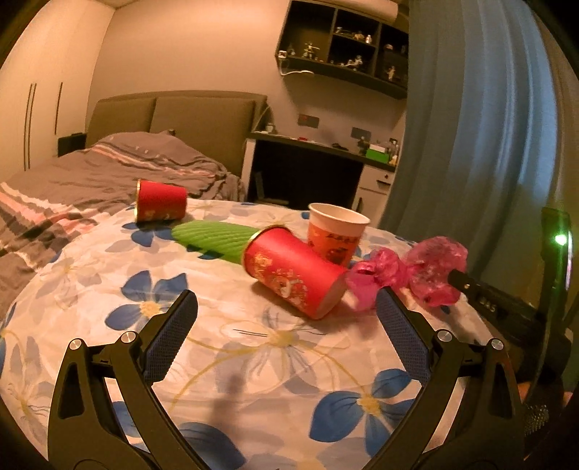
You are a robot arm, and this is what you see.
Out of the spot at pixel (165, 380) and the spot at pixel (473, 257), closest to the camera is the spot at pixel (165, 380).
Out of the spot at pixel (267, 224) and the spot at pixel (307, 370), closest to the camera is the spot at pixel (307, 370).
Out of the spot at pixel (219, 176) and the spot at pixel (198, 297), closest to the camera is the spot at pixel (198, 297).
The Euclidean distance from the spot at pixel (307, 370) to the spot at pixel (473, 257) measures 77.5 centimeters.
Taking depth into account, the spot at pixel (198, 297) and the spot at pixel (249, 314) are 5.4 centimeters apart.
